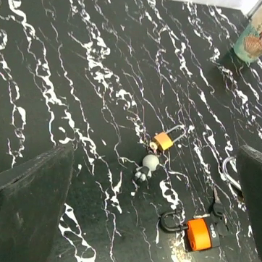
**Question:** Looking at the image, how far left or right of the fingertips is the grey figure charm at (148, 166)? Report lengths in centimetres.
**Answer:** 1.4 cm left.

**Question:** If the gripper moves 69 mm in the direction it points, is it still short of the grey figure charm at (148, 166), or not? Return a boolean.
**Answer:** True

